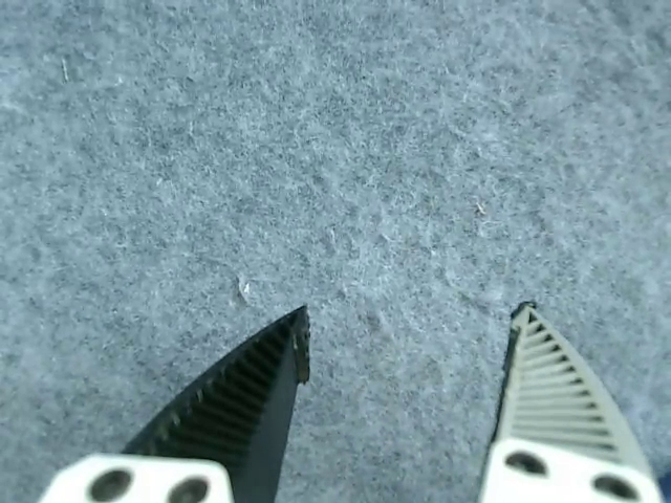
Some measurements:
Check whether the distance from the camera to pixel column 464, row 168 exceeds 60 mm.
Yes

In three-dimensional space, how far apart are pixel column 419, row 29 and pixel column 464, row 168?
47 mm

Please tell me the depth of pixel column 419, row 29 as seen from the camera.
155 mm

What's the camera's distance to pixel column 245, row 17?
153 mm

